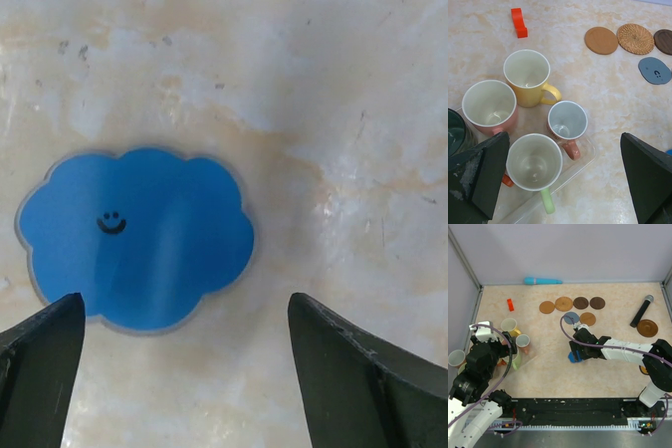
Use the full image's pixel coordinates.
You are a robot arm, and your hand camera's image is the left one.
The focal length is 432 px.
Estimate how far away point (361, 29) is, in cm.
13.5
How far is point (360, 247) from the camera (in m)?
0.157
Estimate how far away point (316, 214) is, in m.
0.154
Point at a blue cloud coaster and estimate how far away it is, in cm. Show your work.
Location: (138, 239)
Endpoints: (30, 252), (252, 228)
Apparent size = √((252 - 30)² + (252 - 228)²) = 223 px
Physical size ≈ 8.6 cm
Distance = focal length × physical size / apparent size = 432 × 8.6 / 223 = 16.7 cm
